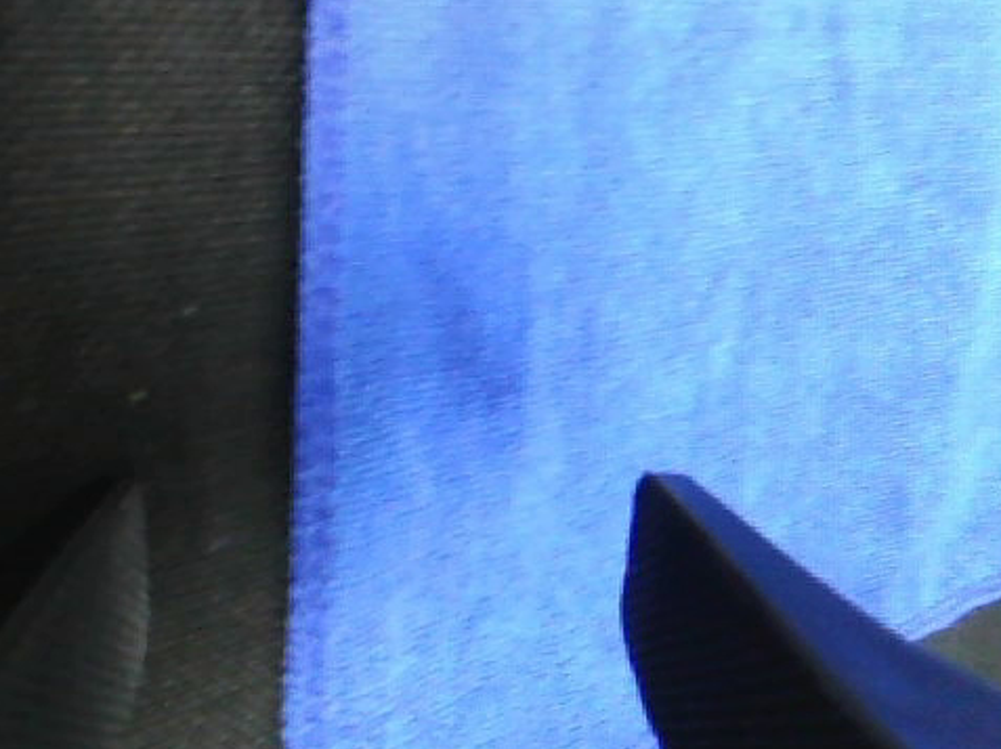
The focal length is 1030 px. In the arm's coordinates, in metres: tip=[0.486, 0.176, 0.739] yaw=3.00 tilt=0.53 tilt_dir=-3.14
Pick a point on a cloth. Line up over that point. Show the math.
Cloth: pixel (683, 183)
Where the gripper would land: (319, 495)
Gap right in the image ~ 0.065 m
Gap up in the image ~ 0.034 m
Image right, in the arm's axes = (cos(yaw), sin(yaw)) = (cos(3.00), sin(3.00)) = (-0.990, 0.141)
Image up, in the arm's axes = (-sin(yaw), cos(yaw)) = (-0.141, -0.990)
Move = gap right * image right + gap up * image up = 0.065 * (-0.990, 0.141) + 0.034 * (-0.141, -0.990) = (-0.069, -0.024) m
Goal = tip + move = (0.486, 0.176) + (-0.069, -0.024) = (0.417, 0.152) m
Length of the move = sqrt((-0.069)**2 + (-0.024)**2) = 0.073 m
Already lined up (within 0.02 m)? 0.073 >= 0.02, so no
